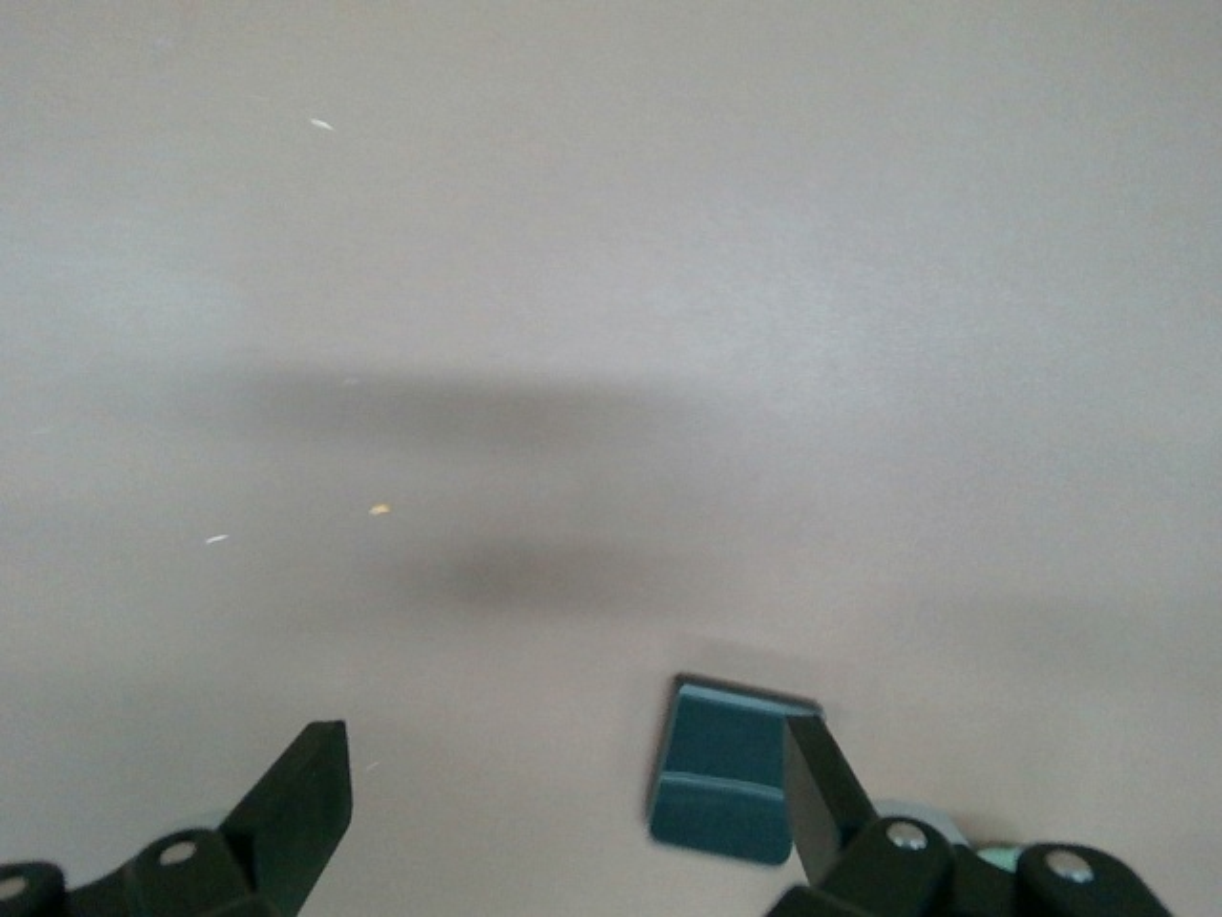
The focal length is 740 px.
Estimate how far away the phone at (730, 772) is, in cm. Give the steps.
Physical size: about 8.7 cm
Opposite edges: (713, 855), (748, 688)
Apparent size = sqrt((748 - 713)^2 + (855 - 688)^2) = 171 px
Distance = focal length * physical size / apparent size = 740 * 8.7 / 171 = 37.6 cm
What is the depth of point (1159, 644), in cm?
35.0
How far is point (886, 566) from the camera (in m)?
0.35
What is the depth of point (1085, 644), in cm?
35.1
